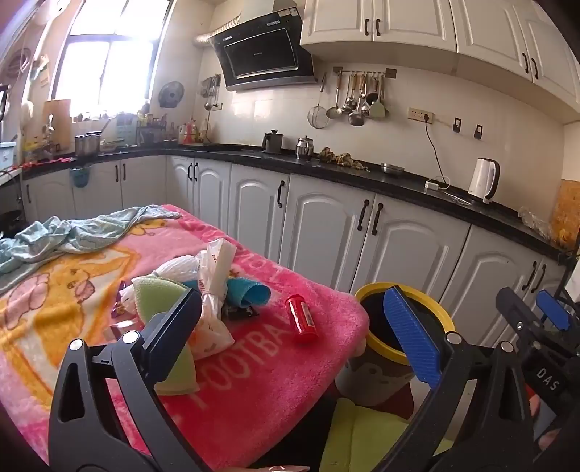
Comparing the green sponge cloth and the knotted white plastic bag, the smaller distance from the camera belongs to the green sponge cloth.
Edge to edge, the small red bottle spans 3.3 cm.
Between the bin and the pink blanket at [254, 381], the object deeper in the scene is the bin.
